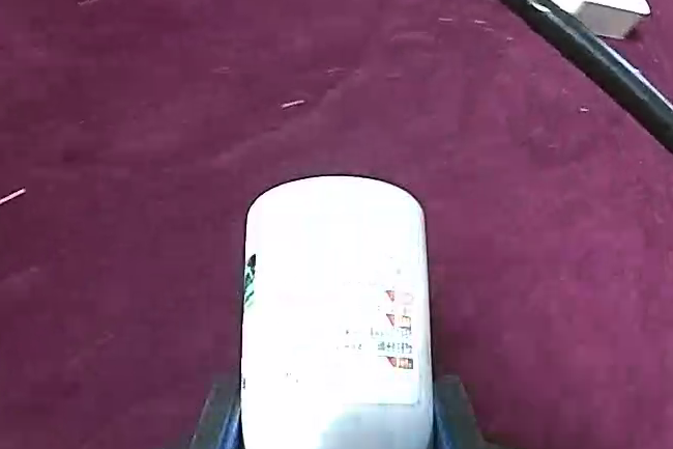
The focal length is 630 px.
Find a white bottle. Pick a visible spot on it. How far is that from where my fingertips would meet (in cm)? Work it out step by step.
Where the fingertips would meet: at (329, 398), depth ≈ 13.1 cm
White bottle: at (337, 319), depth ≈ 9.5 cm
Forward = object depth - fingertip depth = 9.5 - 13.1 = -3.6 cm
Right of the fingertips ≈ 0.1 cm
Down from the fingertips ≈ -2.2 cm
Distance = √(forward² + right² + down²) = √((-3.6)² + 0.1² + (-2.2)²) = 4.2 cm
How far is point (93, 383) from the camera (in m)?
0.161
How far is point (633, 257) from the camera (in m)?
0.230
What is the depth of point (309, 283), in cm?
9.7
